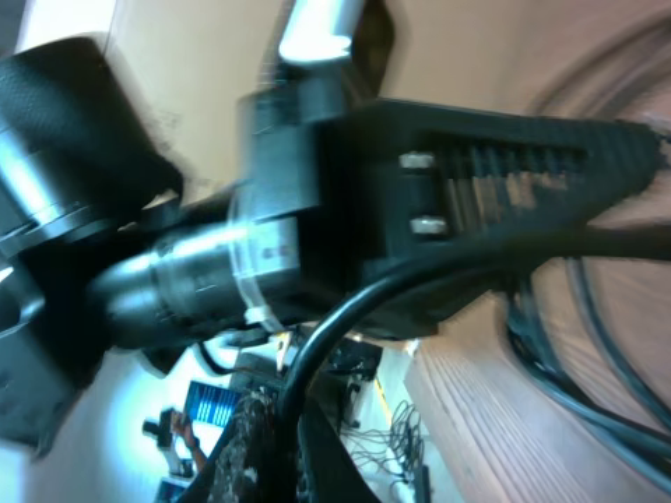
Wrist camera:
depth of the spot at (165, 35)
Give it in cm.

About 74.8 centimeters from the camera.

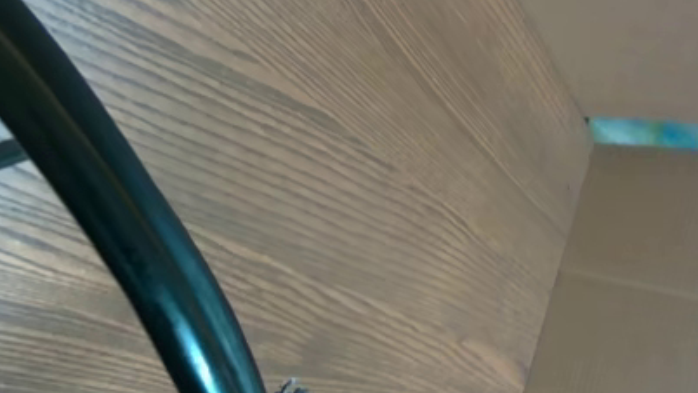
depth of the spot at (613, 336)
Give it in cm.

About 84.9 centimeters from the camera.

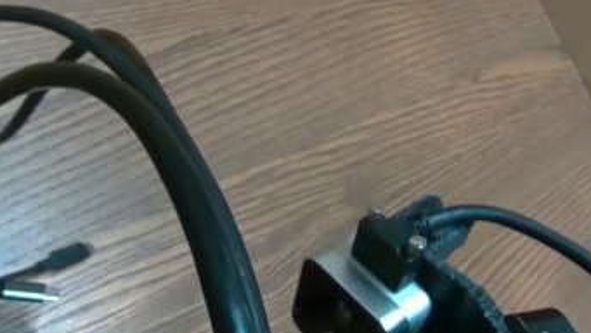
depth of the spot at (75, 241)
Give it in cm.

About 35.3 centimeters from the camera.

